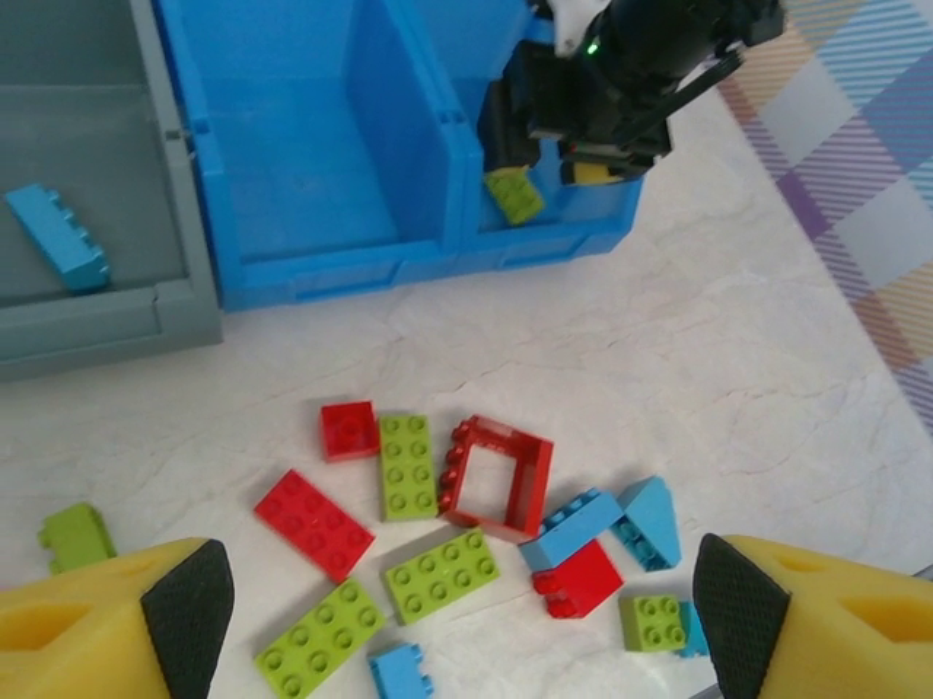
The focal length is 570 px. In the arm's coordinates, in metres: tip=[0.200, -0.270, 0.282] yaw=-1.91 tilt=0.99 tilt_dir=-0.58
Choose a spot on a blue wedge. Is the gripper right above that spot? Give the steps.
Blue wedge: pixel (649, 522)
Where the gripper would land: (303, 631)
Error right in the picture ≈ 0.210 m
Error up in the picture ≈ 0.065 m
Picture right, in the arm's axes = (cos(yaw), sin(yaw)) = (cos(-1.91), sin(-1.91)) = (-0.333, -0.943)
Picture up, in the arm's axes = (-sin(yaw), cos(yaw)) = (0.943, -0.333)
Move = error right * picture right + error up * picture up = 0.210 * (-0.333, -0.943) + 0.065 * (0.943, -0.333) = (-0.009, -0.220) m
New position = tip + move = (0.200, -0.270) + (-0.009, -0.220) = (0.191, -0.490) m
Length of the move = sqrt((-0.009)^2 + (-0.220)^2) = 0.220 m
Lined up (within 0.02 m)? 0.220 >= 0.02, so no
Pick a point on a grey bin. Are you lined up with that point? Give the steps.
Grey bin: pixel (88, 342)
Where the gripper would land: (303, 631)
Error right in the picture ≈ -0.129 m
Error up in the picture ≈ 0.135 m
Picture right, in the arm's axes = (cos(yaw), sin(yaw)) = (cos(-1.91), sin(-1.91)) = (-0.333, -0.943)
Picture up, in the arm's axes = (-sin(yaw), cos(yaw)) = (0.943, -0.333)
Move = error right * picture right + error up * picture up = -0.129 * (-0.333, -0.943) + 0.135 * (0.943, -0.333) = (0.170, 0.077) m
New position = tip + move = (0.200, -0.270) + (0.170, 0.077) = (0.370, -0.193) m
Length of the move = sqrt(0.170^2 + 0.077^2) = 0.187 m
Lined up (within 0.02 m)? 0.187 >= 0.02, so no
